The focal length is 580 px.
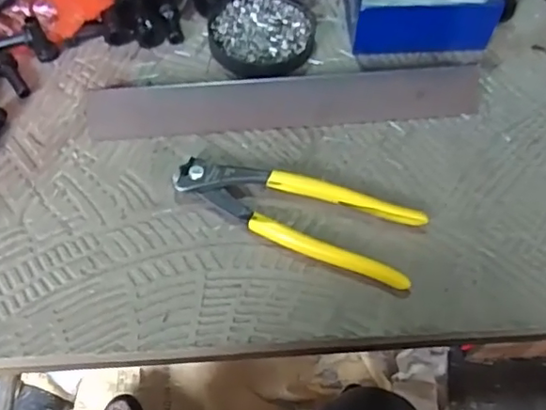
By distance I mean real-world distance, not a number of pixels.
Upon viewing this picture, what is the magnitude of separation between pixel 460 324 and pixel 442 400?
0.780 metres

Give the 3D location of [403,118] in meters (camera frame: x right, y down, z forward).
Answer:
(0.098, -0.065, 0.436)

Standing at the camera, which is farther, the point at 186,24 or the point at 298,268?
the point at 186,24

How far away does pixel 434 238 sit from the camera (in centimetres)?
37.9

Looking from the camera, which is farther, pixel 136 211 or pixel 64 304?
pixel 136 211

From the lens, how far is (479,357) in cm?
115.4

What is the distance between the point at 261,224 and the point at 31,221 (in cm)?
15.4

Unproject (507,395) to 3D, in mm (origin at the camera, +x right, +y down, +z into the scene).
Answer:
(458, 372, 1142)

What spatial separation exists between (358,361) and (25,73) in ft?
2.798

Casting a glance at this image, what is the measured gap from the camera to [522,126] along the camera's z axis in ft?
1.428

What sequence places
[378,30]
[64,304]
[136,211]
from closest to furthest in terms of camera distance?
[64,304] → [136,211] → [378,30]

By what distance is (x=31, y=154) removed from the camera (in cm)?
40.8

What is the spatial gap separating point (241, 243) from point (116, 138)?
0.409ft

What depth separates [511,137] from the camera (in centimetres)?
43.0

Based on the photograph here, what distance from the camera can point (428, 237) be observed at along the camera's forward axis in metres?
0.379

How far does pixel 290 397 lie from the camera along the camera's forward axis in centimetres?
102.6

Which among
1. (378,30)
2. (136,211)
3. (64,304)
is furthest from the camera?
(378,30)

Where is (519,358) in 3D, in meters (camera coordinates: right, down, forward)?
(0.486, 0.304, 1.156)

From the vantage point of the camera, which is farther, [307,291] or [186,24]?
[186,24]

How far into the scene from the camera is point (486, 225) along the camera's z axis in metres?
0.388

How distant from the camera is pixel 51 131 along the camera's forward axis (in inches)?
16.55

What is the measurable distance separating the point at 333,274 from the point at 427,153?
121mm

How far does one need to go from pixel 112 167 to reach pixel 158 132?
4.2 centimetres
